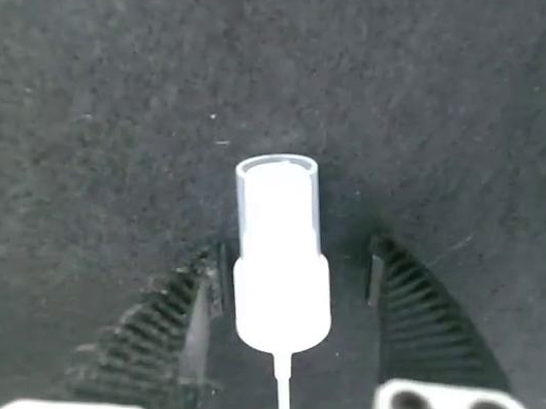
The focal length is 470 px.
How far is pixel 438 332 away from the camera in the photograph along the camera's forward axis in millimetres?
94

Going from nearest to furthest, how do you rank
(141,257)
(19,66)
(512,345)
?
(19,66) → (141,257) → (512,345)

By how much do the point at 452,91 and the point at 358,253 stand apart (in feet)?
0.150

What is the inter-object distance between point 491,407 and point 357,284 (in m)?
0.053

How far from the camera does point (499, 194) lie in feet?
0.392

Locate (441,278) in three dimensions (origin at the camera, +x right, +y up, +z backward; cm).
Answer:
(4.6, -2.0, -12.9)

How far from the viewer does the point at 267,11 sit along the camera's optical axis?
0.096 m

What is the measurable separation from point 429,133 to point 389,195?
0.058 ft

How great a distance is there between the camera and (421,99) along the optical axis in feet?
0.349

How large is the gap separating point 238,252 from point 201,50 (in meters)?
0.049

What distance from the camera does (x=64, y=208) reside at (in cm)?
10.9

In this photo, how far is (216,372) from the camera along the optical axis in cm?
13.4

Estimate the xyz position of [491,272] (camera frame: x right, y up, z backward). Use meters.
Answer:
(0.060, -0.019, -0.130)

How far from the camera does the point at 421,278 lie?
10.5 centimetres

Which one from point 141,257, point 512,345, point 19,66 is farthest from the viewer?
point 512,345

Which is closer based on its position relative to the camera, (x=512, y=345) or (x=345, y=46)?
(x=345, y=46)

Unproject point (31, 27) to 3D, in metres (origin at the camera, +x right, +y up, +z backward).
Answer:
(-0.048, 0.035, -0.093)

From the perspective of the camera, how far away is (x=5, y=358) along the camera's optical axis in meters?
0.125

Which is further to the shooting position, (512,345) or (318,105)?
(512,345)

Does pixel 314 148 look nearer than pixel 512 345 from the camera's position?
Yes

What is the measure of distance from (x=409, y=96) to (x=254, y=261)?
5.1 cm

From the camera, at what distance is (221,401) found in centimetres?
13.9

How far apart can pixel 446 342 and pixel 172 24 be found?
3.29 inches
